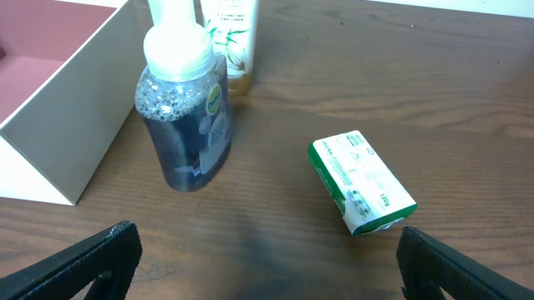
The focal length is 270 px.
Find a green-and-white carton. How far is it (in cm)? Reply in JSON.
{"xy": [375, 202], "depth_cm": 21.4}
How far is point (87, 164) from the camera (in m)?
0.23
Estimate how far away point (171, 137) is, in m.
0.18
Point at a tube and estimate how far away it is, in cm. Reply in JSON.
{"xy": [230, 15], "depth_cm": 25.1}
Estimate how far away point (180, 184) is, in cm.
23.2
